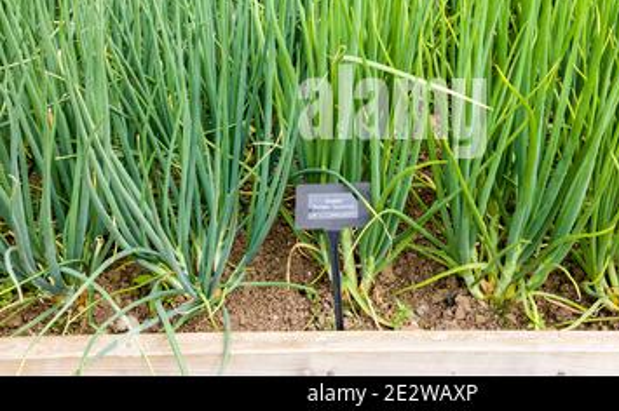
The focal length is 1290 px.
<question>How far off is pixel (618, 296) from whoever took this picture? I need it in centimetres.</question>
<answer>164.4</answer>
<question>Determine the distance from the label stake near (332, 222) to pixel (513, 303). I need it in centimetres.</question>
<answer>28.7</answer>
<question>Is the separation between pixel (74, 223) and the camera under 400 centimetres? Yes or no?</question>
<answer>yes</answer>
